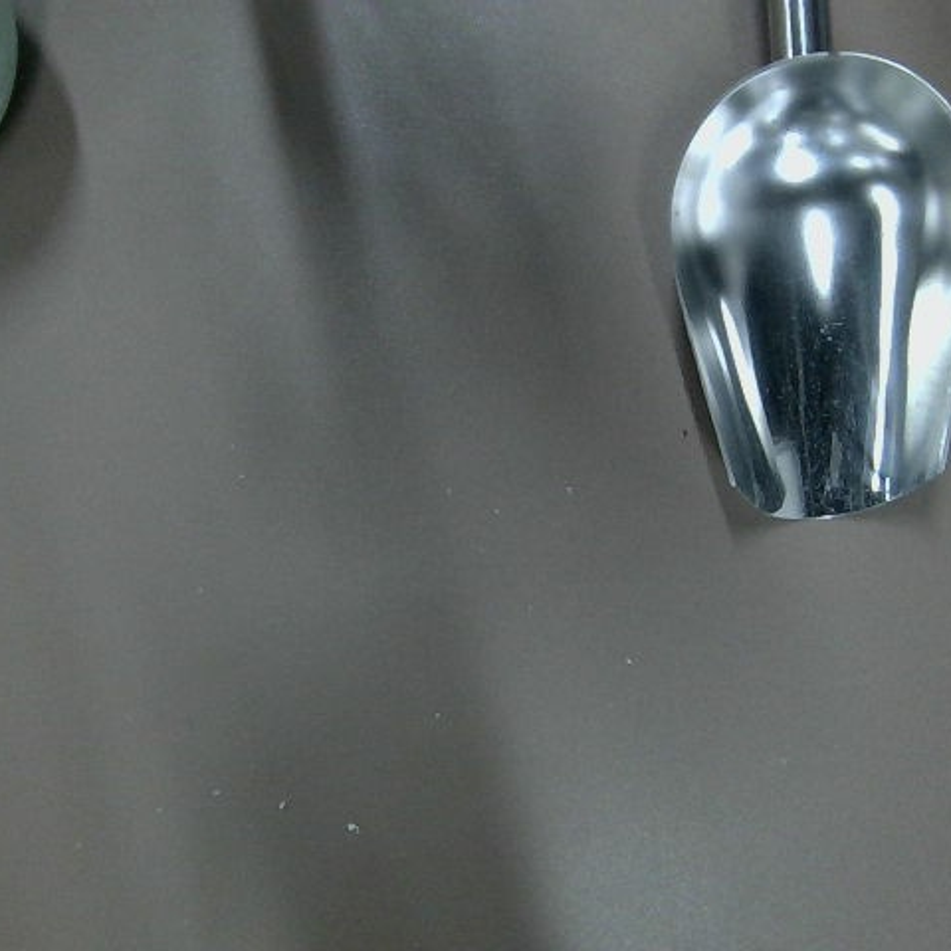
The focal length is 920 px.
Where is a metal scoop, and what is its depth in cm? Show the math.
Pixel: (825, 193)
Opposite edges: (794, 519), (841, 53)
Size in pixels = sqrt((841 - 794)**2 + (519 - 53)**2) = 468 px
Physical size ~ 14.7 cm
Depth = focal length * physical size / size in pixels = 920 * 14.7 / 468 = 28.9 cm
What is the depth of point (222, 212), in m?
0.347
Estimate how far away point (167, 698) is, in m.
0.335
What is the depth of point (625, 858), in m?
0.315
